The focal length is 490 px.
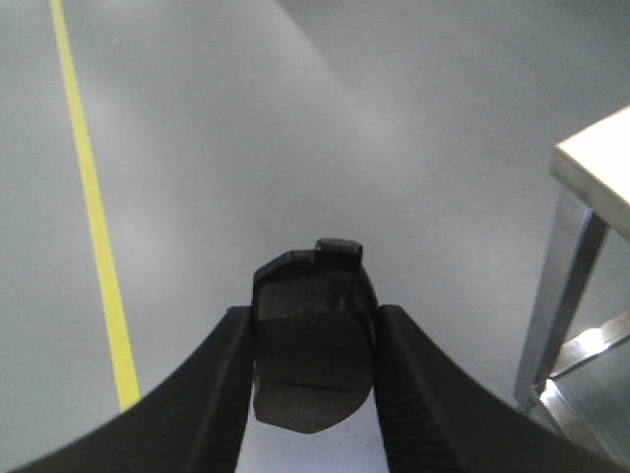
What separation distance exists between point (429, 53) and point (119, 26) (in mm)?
1555

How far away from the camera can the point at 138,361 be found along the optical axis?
1.249 meters

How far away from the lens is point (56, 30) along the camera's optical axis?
99.81 inches

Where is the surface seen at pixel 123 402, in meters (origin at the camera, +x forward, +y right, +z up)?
(1.179, -0.454, -0.435)

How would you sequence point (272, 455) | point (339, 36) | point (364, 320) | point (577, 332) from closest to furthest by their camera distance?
point (364, 320), point (272, 455), point (577, 332), point (339, 36)

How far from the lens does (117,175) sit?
170.6 centimetres

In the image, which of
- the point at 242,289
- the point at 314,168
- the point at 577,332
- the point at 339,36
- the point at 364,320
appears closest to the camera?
the point at 364,320

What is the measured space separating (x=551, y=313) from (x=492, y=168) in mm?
800

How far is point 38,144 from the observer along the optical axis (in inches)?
76.84

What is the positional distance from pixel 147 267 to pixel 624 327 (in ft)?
3.856

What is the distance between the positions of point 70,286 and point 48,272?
0.116 meters

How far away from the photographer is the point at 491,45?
163.7 cm

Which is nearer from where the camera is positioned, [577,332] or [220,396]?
[220,396]

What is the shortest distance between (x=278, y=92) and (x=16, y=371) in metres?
1.189

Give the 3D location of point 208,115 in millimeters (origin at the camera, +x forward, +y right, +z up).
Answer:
(1783, -382, 387)

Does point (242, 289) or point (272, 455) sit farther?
point (242, 289)

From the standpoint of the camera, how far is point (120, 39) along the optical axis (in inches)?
90.24

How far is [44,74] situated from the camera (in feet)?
7.518

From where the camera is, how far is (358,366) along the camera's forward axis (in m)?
0.087

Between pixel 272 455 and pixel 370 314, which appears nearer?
pixel 370 314

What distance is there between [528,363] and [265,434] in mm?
542

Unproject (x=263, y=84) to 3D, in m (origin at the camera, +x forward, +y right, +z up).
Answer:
(1.818, -0.184, 0.513)

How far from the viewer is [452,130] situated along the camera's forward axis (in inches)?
57.48
